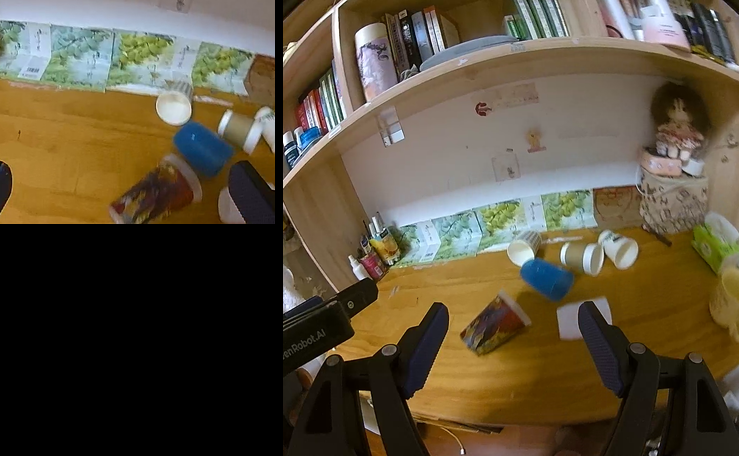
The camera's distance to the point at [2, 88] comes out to 53 centimetres.
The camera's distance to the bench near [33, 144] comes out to 44 centimetres.
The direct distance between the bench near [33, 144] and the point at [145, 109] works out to 24 centimetres.
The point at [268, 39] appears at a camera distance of 59 centimetres.
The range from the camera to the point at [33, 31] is 58 centimetres.
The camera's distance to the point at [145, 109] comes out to 55 centimetres.
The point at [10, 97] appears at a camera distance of 51 centimetres.
